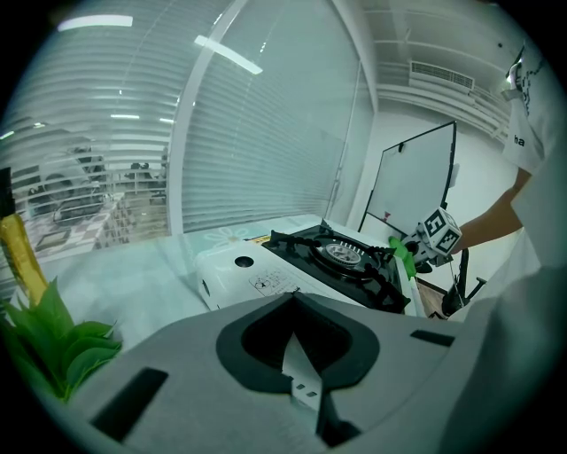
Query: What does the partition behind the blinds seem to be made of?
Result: Glass, with a light-coloured frame
Query: What's the camera depth reading for the spot at pixel 190,133? No need to be exact. Spell it out.
Result: twenty-six centimetres
Query: How far is the spot at pixel 387,139 from me, looking through this camera? No need to be exact. Spell it out.
Result: one hundred sixty centimetres
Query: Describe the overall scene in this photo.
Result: A white and black portable gas stove sits on a pale table beside a glass partition with blinds. A person on the right reaches out with a device that has black and white square markers on it, and green leaves show at the lower left. A whiteboard stands against the wall in the background.
Query: Which is the closer of the two, the stove at pixel 292,266 or the spot at pixel 330,301?
Result: the spot at pixel 330,301
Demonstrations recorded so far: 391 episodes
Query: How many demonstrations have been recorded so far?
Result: 391 episodes
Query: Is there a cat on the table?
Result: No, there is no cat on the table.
Query: Need the closer of the spot at pixel 338,264 and the spot at pixel 325,203 to the camera.
Result: the spot at pixel 338,264
